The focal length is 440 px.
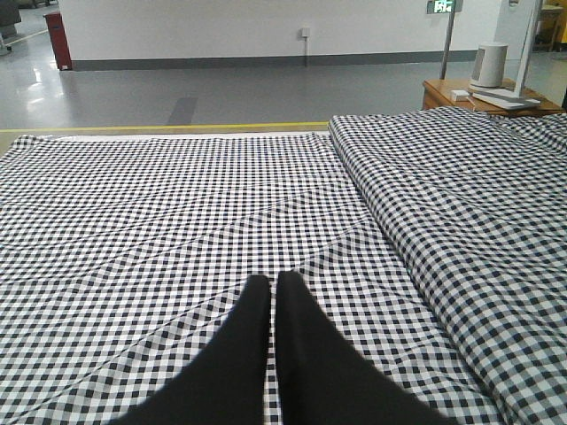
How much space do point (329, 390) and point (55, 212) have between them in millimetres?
1113

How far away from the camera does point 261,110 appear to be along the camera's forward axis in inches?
134.96

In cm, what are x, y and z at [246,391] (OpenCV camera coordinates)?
(-0.4, 2.9, 6.6)

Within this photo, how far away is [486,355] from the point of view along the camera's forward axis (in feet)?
1.904

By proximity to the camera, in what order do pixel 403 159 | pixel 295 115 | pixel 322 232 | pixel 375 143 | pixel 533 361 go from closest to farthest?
pixel 533 361, pixel 322 232, pixel 403 159, pixel 375 143, pixel 295 115

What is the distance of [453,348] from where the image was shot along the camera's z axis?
0.652m

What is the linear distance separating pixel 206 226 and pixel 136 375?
0.397m

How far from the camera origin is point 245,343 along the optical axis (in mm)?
81

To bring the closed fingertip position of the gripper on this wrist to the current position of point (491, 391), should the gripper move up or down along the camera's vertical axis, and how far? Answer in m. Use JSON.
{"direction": "down", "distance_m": 0.218}

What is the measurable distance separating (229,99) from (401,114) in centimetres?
249.1

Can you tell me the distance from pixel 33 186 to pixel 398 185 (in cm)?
93.2

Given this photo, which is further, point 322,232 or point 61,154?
point 61,154

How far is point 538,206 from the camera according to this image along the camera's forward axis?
0.847 m

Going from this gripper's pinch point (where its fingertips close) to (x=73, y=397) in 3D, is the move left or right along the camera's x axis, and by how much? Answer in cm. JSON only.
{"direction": "left", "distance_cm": 26.8}

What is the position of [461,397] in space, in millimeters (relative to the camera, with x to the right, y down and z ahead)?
(246, 268, 583)

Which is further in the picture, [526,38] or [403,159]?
[526,38]

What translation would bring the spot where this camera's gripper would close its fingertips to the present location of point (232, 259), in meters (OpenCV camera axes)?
(-0.082, 0.101, 0.746)

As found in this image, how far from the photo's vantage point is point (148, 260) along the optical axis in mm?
868

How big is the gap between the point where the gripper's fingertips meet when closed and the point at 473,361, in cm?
57.8

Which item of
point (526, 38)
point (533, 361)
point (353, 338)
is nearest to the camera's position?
point (533, 361)

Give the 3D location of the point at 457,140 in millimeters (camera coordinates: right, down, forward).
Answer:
(485, -142, 1166)

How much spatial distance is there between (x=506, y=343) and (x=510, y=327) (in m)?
0.025

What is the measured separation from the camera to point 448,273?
0.700 metres

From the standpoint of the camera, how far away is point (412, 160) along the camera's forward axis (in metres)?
1.093

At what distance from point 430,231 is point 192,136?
91.1 centimetres

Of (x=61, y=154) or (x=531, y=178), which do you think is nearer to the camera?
(x=531, y=178)

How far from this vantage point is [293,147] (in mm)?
1378
